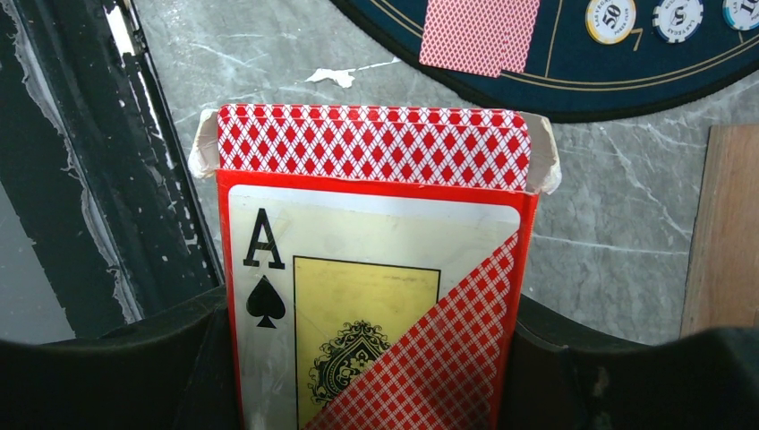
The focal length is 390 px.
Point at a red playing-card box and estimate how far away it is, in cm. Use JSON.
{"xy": [436, 166], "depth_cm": 7.5}
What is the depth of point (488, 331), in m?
0.08
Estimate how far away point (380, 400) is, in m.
0.09
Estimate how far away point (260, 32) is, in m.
0.28
